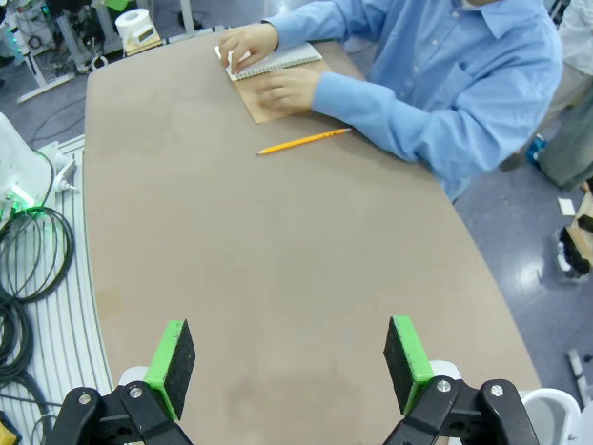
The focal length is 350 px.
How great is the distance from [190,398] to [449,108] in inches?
24.37

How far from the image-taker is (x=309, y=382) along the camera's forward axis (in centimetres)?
42.0

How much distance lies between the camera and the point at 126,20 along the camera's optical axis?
1570mm

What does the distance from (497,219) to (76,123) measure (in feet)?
8.195

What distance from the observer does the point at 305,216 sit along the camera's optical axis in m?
0.533

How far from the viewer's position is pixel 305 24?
67.2 centimetres

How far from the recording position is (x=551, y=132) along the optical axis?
1.945 metres

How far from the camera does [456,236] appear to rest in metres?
0.530

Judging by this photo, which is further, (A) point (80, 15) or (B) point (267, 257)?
(A) point (80, 15)

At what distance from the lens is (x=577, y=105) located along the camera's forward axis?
138.4cm

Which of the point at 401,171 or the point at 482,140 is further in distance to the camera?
the point at 401,171

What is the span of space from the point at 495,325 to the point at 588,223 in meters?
1.854

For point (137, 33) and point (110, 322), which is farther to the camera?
point (137, 33)

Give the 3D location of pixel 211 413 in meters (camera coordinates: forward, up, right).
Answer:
(0.394, -0.247, -0.111)

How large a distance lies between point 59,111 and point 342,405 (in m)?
2.402

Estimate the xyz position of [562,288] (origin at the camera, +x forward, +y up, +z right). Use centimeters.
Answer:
(144.5, -34.4, 143.2)

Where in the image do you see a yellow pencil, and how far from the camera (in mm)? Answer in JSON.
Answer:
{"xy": [304, 139], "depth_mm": 596}

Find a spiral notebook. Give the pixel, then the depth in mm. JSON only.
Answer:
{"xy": [276, 60], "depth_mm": 704}

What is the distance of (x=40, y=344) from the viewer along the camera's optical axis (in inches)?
20.99
